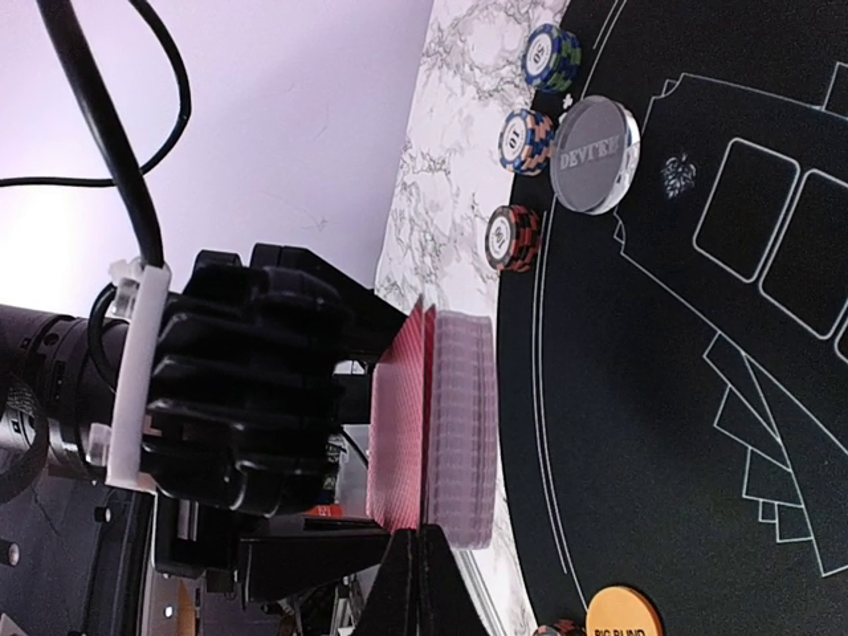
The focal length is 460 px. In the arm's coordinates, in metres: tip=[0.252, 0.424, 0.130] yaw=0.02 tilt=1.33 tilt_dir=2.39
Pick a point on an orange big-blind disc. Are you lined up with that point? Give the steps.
Orange big-blind disc: at (619, 610)
Going straight down, the gripper lands at: (722, 485)
Gap right in the image ≈ -0.053 m
Gap up in the image ≈ -0.059 m
Image right, in the arm's axes = (cos(yaw), sin(yaw)) = (cos(0.02), sin(0.02)) = (1.000, 0.020)
Image up, in the arm's axes = (-sin(yaw), cos(yaw)) = (-0.020, 1.000)
Move = gap right × image right + gap up × image up = -0.053 × (1.000, 0.020) + (-0.059) × (-0.020, 1.000) = (-0.052, -0.060) m
New position = tip + move = (0.252, 0.424) + (-0.052, -0.060) = (0.200, 0.364) m
Length of the move = √((-0.052)² + (-0.060)²) = 0.079 m
Lined up (within 0.02 m)? 0.079 ≥ 0.02, so no
